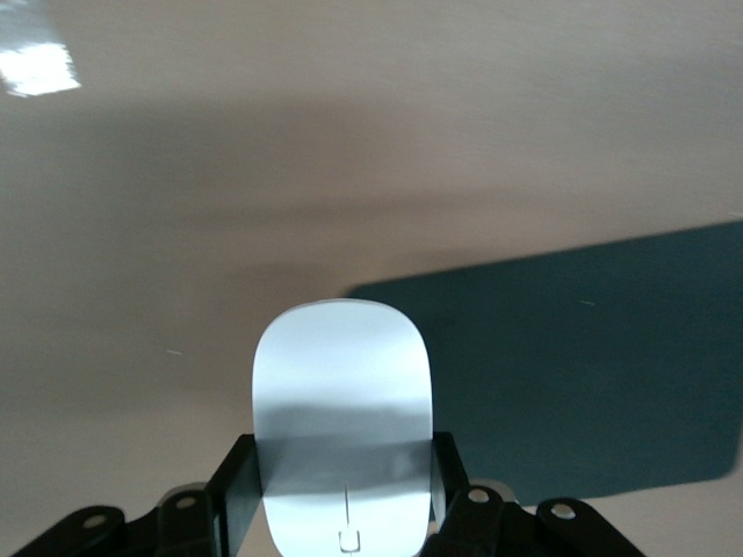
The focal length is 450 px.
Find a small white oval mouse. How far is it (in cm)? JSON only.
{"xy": [344, 417], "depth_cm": 14.7}
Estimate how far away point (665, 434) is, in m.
0.251
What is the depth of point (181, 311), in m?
0.213
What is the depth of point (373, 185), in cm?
19.3
